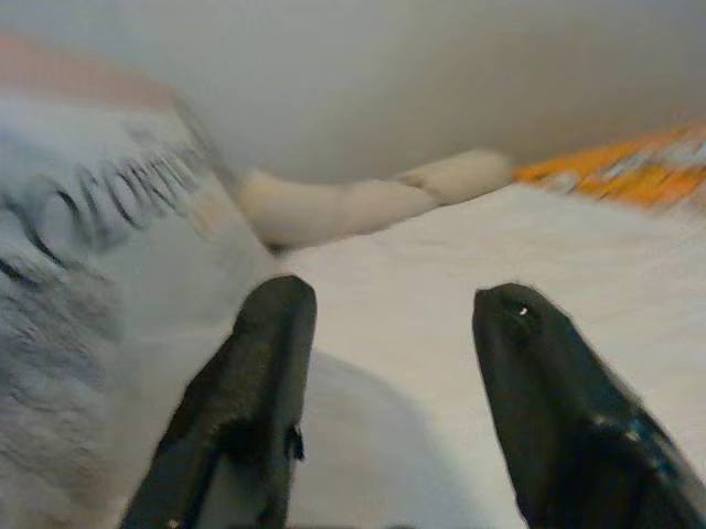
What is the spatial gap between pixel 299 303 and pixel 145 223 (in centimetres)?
37.8

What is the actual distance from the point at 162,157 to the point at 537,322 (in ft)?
1.912

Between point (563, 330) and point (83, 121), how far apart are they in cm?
48.0

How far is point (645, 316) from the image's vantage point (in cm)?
54.9

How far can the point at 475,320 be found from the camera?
100 millimetres

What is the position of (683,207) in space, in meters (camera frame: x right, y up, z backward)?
(0.573, 0.105, -0.801)

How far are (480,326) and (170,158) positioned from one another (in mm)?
591

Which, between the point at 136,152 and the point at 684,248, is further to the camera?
the point at 684,248

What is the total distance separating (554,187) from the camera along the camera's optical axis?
1.082m

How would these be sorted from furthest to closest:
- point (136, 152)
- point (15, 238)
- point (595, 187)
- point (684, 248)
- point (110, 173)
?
point (595, 187), point (684, 248), point (136, 152), point (110, 173), point (15, 238)

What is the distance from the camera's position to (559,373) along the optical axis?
69 millimetres

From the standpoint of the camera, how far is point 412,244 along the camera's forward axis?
957mm

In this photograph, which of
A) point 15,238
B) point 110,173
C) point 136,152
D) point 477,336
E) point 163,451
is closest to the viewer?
point 163,451

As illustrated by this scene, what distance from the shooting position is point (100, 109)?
48.6cm

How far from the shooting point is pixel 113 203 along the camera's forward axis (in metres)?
0.377

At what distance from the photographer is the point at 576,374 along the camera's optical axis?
0.068m

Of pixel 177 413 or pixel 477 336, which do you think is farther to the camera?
pixel 477 336

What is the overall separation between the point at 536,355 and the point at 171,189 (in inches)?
20.93

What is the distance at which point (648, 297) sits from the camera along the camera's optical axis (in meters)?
0.587

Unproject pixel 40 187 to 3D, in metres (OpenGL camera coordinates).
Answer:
(-0.214, 0.053, -0.303)

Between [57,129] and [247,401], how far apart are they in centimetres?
41.0

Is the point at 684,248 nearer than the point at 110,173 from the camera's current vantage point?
No

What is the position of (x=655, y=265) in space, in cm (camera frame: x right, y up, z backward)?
(43.0, 0.3, -65.7)
